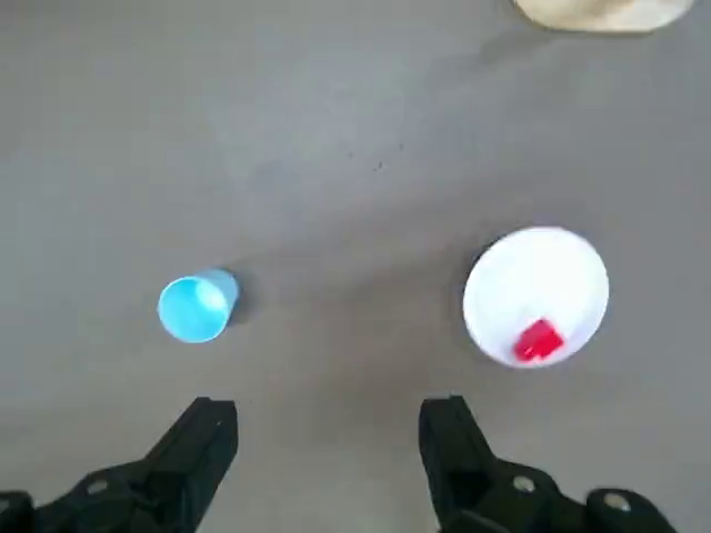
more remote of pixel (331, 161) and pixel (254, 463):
pixel (254, 463)
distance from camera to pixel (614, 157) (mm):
516
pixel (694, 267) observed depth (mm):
550
